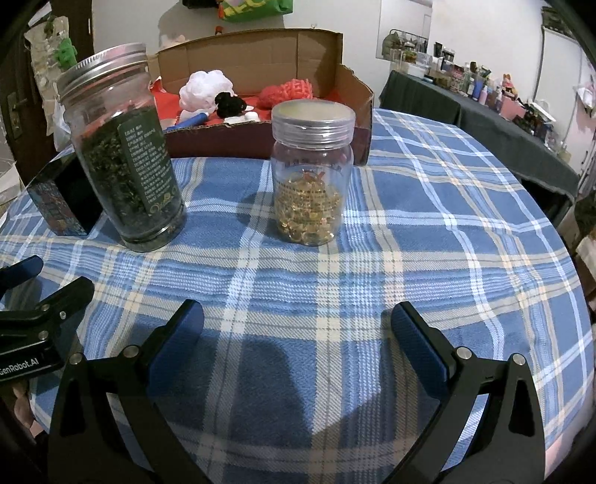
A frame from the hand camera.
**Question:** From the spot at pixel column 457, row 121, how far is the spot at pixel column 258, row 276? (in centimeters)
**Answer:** It's about 74.1 cm.

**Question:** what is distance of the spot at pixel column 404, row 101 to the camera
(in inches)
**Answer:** 32.7 in or so.

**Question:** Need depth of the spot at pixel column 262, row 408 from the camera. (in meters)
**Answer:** Depth: 0.078 m.

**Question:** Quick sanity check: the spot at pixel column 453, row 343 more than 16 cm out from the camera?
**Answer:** No.

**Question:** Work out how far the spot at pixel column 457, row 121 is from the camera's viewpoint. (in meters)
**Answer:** I'd say 0.506 m.

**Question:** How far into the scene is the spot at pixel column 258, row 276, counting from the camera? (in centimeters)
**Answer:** 12.5 cm or so.

